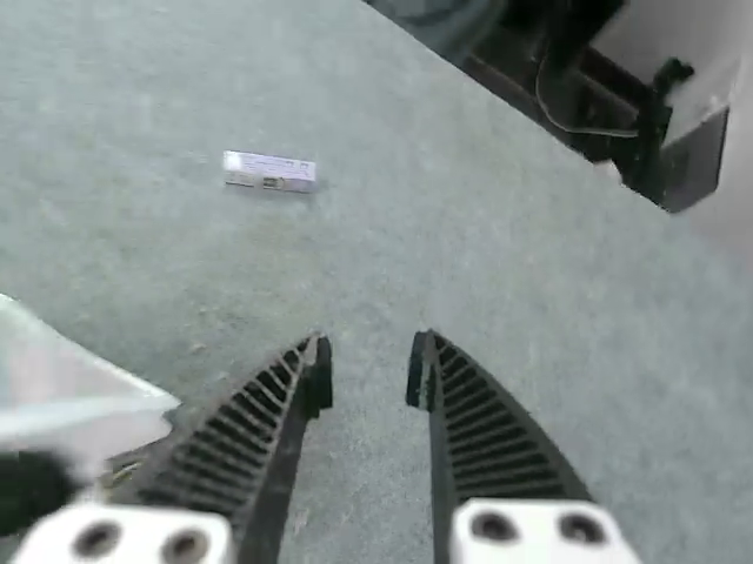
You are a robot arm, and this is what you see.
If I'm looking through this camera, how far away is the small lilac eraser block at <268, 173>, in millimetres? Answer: 367 millimetres
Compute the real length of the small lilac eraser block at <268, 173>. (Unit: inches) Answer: 2.5 inches
